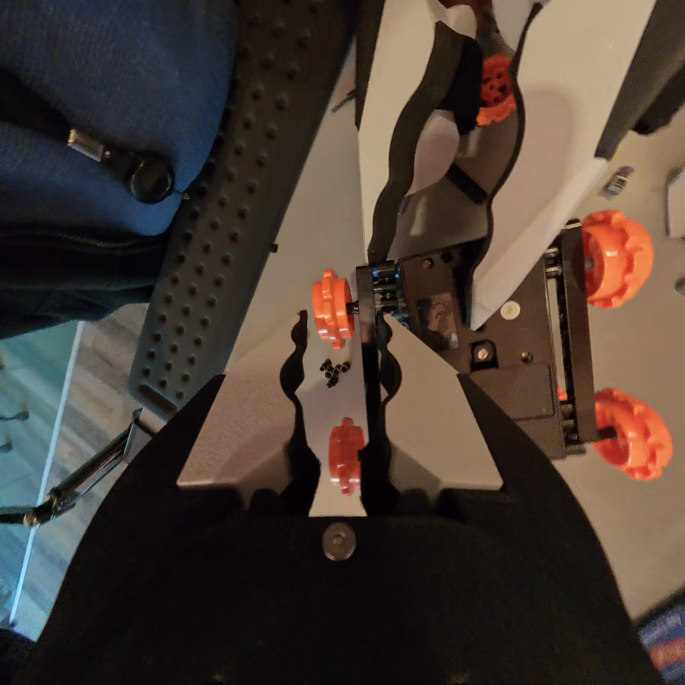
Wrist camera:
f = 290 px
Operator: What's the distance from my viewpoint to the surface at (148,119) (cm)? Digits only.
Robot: 18.9
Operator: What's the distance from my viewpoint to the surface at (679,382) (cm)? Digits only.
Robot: 19.7
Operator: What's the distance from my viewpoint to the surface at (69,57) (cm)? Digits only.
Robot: 14.5
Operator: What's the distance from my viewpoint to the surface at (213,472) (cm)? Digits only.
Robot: 6.4
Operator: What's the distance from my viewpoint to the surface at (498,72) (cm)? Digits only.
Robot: 18.2
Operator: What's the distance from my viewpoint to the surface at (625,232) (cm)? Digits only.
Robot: 10.7
